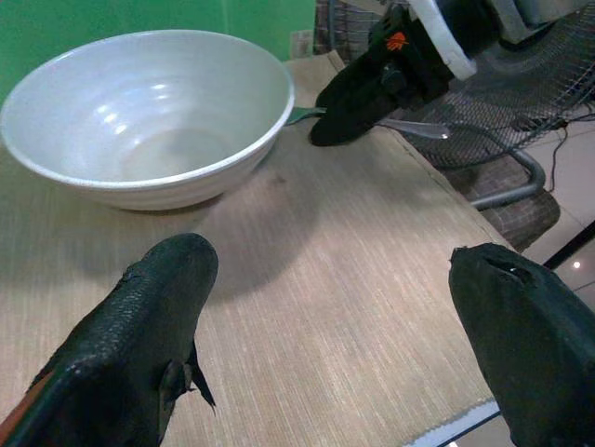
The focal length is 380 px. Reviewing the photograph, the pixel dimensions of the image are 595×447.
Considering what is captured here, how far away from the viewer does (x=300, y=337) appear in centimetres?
19.0

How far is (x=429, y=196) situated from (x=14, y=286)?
9.81 inches

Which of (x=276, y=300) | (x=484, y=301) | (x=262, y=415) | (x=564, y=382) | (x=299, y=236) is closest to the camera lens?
(x=564, y=382)

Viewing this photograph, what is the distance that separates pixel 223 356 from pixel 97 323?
13.1cm

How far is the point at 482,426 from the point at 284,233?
0.138 metres

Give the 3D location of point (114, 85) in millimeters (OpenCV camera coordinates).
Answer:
(-128, -95, 260)

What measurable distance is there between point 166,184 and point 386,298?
0.125 metres

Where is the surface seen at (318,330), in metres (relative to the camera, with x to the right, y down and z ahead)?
(0.009, 0.054, 0.192)

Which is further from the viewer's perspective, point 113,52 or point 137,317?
point 113,52

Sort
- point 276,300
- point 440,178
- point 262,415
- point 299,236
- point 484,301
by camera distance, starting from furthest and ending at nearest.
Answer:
point 440,178 → point 299,236 → point 276,300 → point 262,415 → point 484,301

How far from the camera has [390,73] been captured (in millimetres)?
224

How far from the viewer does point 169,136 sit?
10.73 inches

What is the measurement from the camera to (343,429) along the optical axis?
165mm

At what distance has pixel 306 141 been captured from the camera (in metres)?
0.285

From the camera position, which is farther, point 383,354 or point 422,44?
point 422,44

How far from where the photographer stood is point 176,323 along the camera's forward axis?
7.4 centimetres

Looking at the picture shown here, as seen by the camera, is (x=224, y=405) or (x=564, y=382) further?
(x=224, y=405)

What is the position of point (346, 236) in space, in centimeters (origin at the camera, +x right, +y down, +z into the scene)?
(2.7, 0.7, 23.0)

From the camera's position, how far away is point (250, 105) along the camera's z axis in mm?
253

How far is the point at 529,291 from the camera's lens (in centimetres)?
7.1

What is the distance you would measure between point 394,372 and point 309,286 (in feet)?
0.199

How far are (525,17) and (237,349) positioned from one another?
0.218 m

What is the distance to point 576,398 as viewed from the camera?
5.9cm
